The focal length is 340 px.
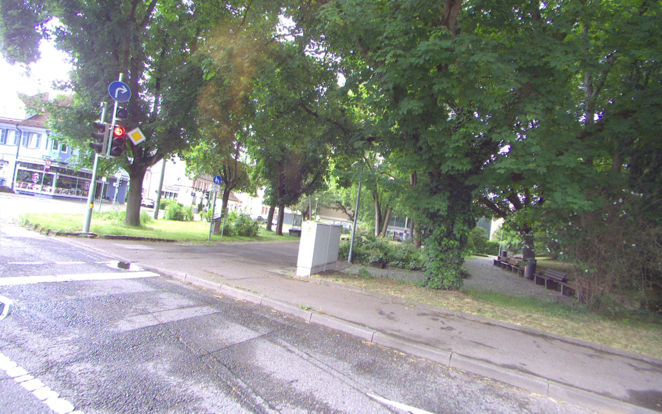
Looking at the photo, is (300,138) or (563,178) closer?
(563,178)

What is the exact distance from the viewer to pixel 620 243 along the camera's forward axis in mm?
7238

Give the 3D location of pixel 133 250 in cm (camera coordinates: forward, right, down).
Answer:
(944, -552, 92)

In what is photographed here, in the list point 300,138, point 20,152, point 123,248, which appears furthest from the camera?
point 20,152

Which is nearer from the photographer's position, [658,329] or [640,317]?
[658,329]

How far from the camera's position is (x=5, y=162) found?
122 feet

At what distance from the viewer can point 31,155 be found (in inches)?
1449

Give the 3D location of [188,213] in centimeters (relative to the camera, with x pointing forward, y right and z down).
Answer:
(3188, -1354, -25)

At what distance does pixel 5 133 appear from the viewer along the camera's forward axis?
37023 millimetres

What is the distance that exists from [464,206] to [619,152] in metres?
3.17

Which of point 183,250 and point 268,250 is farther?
point 268,250

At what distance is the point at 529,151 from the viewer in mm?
6015

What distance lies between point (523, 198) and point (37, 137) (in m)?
49.4

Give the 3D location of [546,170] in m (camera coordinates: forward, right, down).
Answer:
(5.72, 3.60, -0.73)

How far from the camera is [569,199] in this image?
586 centimetres

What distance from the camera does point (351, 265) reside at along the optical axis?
44.5ft

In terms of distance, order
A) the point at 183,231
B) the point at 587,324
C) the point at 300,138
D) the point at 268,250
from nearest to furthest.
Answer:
the point at 587,324 < the point at 300,138 < the point at 268,250 < the point at 183,231

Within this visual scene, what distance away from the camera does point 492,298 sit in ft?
28.4

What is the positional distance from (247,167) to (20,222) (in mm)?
20275

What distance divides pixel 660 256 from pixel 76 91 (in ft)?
65.7

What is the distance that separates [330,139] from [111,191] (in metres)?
45.2

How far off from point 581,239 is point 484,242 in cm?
3893

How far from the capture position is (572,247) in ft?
27.3
